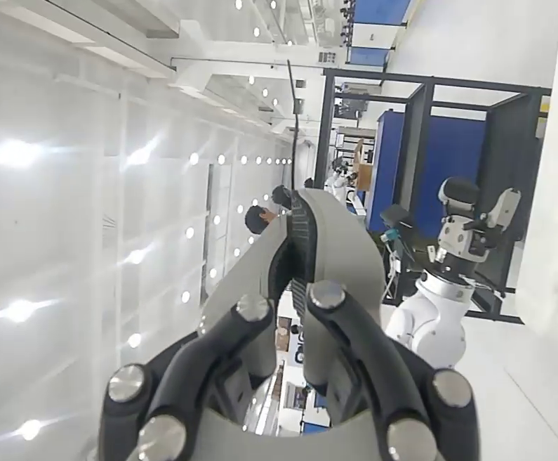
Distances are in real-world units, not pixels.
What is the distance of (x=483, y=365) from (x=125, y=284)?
436.3cm

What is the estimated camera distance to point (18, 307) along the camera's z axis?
337.6cm

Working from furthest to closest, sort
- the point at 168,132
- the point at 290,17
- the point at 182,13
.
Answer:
the point at 290,17 > the point at 168,132 > the point at 182,13

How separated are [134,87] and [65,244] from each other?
220.9 centimetres

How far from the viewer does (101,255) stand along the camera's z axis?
4258 mm

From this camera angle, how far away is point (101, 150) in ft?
13.231

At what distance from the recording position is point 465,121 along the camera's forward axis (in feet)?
5.227

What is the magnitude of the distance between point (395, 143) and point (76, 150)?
358.6 cm

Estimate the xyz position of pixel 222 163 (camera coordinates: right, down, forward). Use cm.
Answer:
(-106.3, -133.6, 664.0)

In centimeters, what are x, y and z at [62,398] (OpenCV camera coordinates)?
(-258.7, 203.2, 399.1)

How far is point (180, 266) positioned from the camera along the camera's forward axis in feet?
19.330

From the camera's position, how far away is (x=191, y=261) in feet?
20.072

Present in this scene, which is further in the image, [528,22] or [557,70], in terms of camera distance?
[528,22]

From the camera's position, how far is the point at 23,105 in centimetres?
313.1

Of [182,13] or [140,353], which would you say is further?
[140,353]

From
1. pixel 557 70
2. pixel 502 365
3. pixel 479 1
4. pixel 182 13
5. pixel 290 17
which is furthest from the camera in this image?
pixel 290 17

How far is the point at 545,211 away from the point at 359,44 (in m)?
6.192

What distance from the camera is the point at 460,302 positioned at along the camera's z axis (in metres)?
0.481

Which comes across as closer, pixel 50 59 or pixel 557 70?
pixel 557 70

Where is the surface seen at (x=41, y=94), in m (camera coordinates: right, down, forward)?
(-2.415, -1.384, 3.260)

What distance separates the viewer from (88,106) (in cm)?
376.7

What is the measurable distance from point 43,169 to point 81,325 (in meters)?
1.959

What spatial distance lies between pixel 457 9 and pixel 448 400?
420.8 centimetres
